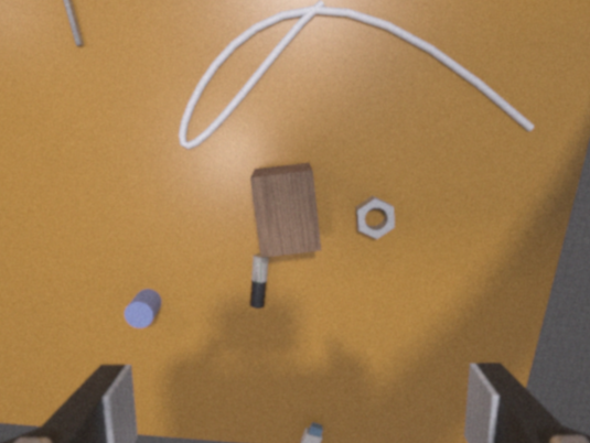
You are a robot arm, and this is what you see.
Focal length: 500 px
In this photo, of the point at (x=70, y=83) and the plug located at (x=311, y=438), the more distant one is the plug located at (x=311, y=438).
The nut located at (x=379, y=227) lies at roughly 454 millimetres from the camera.
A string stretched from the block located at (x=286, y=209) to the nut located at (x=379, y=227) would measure 102 millimetres.
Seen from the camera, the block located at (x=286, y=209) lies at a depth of 398 millimetres.
